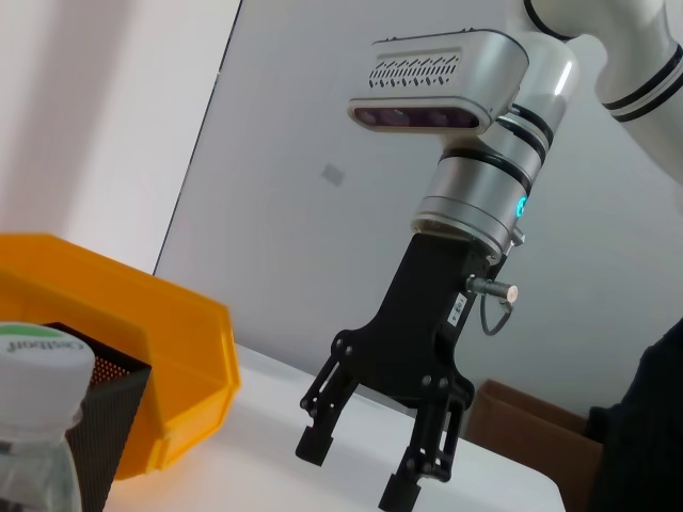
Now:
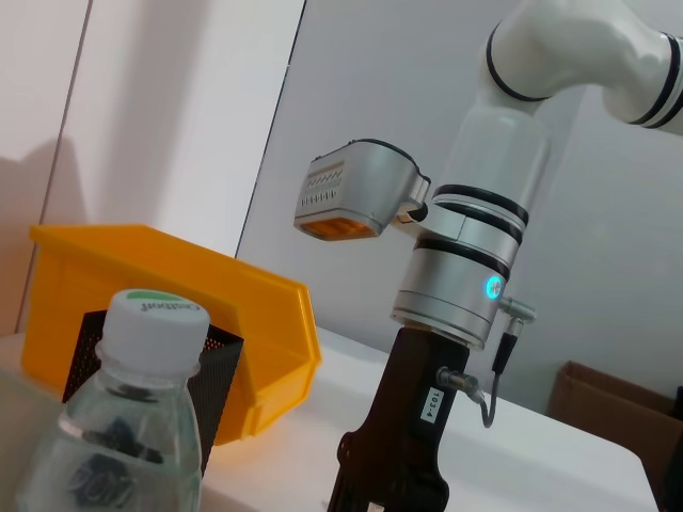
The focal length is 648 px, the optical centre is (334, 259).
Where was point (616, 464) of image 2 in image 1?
[534, 491]
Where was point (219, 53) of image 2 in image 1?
[143, 57]
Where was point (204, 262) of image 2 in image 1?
[115, 278]
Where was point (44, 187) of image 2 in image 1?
out of view
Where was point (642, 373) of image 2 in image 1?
[558, 393]
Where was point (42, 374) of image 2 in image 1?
out of view
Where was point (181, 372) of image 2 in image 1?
[57, 424]
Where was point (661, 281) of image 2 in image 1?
[576, 304]
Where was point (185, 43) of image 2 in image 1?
[106, 43]
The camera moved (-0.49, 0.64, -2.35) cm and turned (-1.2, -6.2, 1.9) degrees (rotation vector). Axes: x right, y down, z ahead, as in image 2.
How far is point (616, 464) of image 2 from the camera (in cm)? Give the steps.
Match in image 1: (534, 491)
Lens distortion: small
Corrected for the turn = (534, 491) rotated by (1.2, 6.2, -1.9) degrees = (620, 477)
Disparity in y = 477 - 464 = 13 px
Pixels from centre = 477 - 259 = 218 px
Depth = (focal length * move down - pixels from centre * move ahead) / disparity = (648 * 0.64 - 218 * (-2.35)) / 13 = (414.72 - (-512.3)) / 13 = 927.02 / 13 = 71.3 cm
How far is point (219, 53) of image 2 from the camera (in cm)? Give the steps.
Match in image 1: (143, 57)
Lens distortion: small
Corrected for the turn = (143, 57) rotated by (1.2, 6.2, -1.9) degrees = (210, 53)
Disparity in x = 210 - 219 = -9 px, too small to triangulate
Depth by eye: about 76.0 cm
